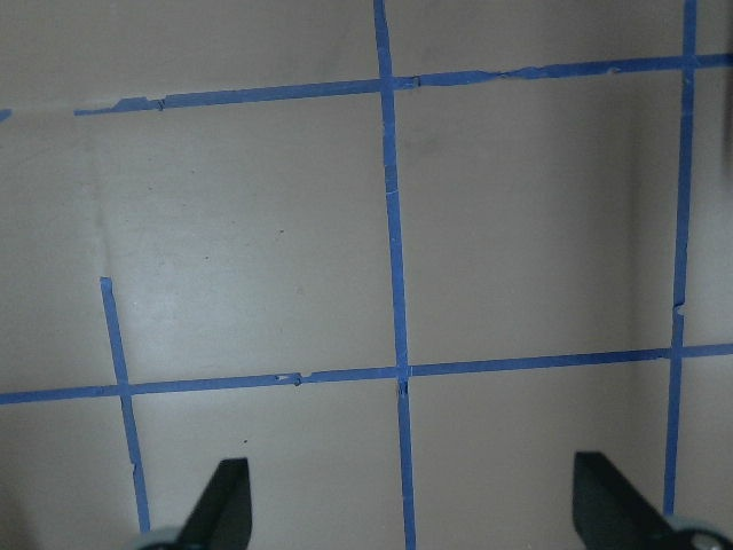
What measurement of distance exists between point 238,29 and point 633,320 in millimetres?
402

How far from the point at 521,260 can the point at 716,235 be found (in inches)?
6.40

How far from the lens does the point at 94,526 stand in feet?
1.633

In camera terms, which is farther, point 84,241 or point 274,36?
point 84,241

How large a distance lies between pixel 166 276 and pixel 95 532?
26.0 centimetres

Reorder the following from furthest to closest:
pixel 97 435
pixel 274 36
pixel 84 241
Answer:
1. pixel 97 435
2. pixel 84 241
3. pixel 274 36

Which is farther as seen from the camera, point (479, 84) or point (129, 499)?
point (129, 499)

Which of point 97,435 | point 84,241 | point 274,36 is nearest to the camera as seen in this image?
point 274,36

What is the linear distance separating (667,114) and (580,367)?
0.720 ft

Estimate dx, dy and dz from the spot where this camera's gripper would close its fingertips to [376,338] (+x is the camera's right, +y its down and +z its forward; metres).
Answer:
(-0.005, -0.003, 0.300)

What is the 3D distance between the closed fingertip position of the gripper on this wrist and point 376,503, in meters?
0.366

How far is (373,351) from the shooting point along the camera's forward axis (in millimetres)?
463

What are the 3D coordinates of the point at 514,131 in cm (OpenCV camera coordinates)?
(11.7, -11.5, 42.6)

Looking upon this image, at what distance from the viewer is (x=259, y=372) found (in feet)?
1.532

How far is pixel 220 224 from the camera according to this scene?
44.1 centimetres

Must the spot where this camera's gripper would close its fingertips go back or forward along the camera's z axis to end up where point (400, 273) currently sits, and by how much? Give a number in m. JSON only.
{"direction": "forward", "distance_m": 0.289}

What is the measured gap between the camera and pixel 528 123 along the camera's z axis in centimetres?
42.5

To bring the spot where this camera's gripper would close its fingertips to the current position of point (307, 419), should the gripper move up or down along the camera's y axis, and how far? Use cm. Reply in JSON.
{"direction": "down", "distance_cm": 7.2}

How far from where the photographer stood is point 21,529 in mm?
499

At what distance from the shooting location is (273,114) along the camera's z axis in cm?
42.4

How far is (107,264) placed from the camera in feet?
1.468

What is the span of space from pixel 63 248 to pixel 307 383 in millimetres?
234

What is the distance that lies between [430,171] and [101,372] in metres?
0.333

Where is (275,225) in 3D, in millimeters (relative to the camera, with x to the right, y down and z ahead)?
(-77, -41, 441)

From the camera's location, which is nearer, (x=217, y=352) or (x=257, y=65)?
(x=257, y=65)

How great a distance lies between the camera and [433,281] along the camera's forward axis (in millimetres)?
450

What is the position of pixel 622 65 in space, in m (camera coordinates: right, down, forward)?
(0.198, -0.164, 0.416)
